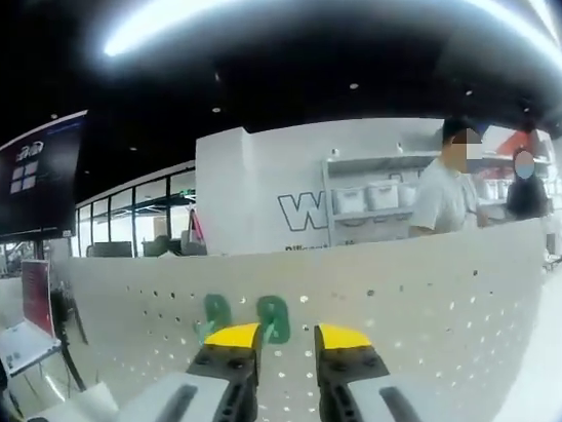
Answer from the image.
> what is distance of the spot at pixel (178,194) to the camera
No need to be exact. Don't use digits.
Twelve feet
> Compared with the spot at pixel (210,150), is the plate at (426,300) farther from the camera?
No
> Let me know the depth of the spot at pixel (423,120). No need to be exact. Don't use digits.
Eight feet
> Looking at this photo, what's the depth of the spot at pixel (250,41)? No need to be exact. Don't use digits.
Five feet
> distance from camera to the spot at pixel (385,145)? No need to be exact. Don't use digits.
Eight feet
